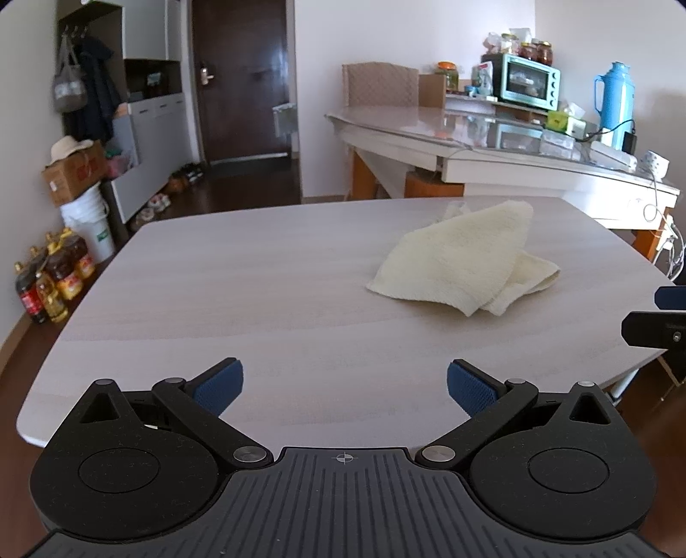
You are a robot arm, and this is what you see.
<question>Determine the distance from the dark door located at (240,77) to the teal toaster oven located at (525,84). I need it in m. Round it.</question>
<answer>about 2.8 meters</answer>
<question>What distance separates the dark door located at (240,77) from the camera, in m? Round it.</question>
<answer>about 2.8 meters</answer>
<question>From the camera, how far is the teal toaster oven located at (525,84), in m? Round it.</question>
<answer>about 1.5 meters</answer>
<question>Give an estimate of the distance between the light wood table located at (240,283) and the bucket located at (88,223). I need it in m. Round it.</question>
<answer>about 1.9 meters</answer>
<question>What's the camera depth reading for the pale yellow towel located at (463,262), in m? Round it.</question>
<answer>about 0.3 meters</answer>
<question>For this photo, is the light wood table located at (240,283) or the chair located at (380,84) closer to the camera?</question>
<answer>the light wood table</answer>
